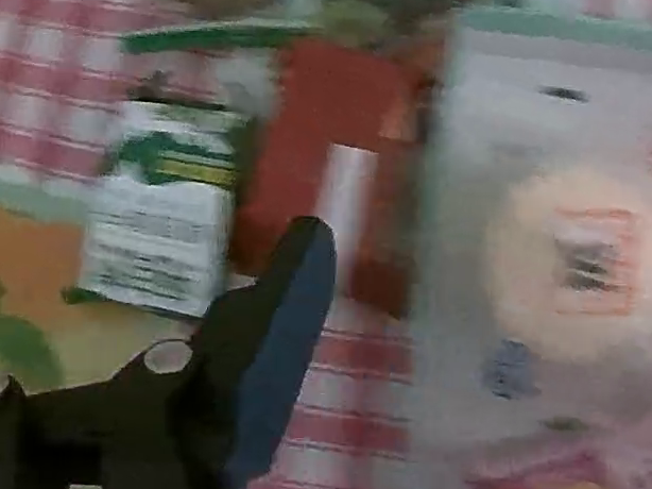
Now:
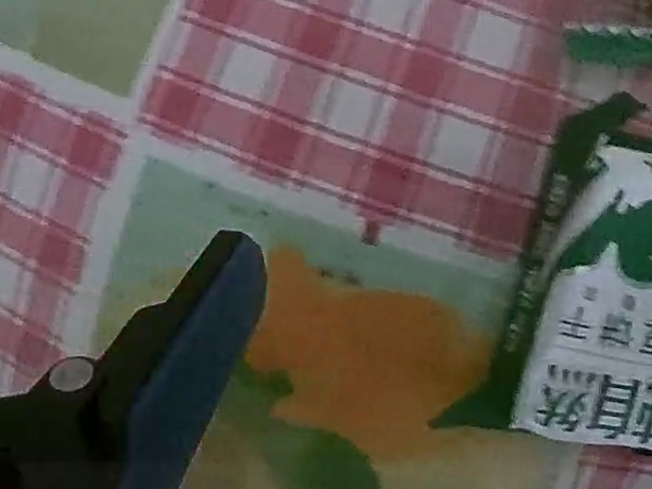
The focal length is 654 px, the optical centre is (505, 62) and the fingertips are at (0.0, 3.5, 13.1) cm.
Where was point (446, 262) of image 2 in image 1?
[77, 197]
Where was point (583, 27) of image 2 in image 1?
[134, 31]
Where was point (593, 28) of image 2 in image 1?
[139, 33]
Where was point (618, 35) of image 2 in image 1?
[152, 34]
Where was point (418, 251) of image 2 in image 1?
[63, 193]
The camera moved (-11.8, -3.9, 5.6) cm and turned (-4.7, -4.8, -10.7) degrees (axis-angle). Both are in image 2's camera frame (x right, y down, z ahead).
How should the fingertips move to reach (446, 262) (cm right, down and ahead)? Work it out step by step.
Match in image 1: (77, 197)
Lens distortion: too large to triangulate
Depth by eye ≈ 13.8 cm
Right of the camera = (x - centre x) × depth / focal length = (446 - 505) × 13.8 / 654 = -1.2 cm
Down from the camera = (y - centre y) × depth / focal length = (262 - 62) × 13.8 / 654 = 4.2 cm
Offset = (right, down, depth) - fingertips = (-1.2, 4.2, 13.8) - (0.0, 3.5, 13.1) = (-1.2, 0.7, 0.7) cm
Would closing now pinch that exact spot? maybe
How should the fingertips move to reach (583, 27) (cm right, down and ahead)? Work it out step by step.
Match in image 1: (134, 31)
Lens distortion: too large to triangulate
Depth by eye ≈ 14.3 cm
Right of the camera = (x - centre x) × depth / focal length = (583 - 505) × 14.3 / 654 = 1.7 cm
Down from the camera = (y - centre y) × depth / focal length = (27 - 62) × 14.3 / 654 = -0.8 cm
Offset = (right, down, depth) - fingertips = (1.7, -0.8, 14.3) - (0.0, 3.5, 13.1) = (1.7, -4.3, 1.2) cm
Would closing now pinch that exact spot? no
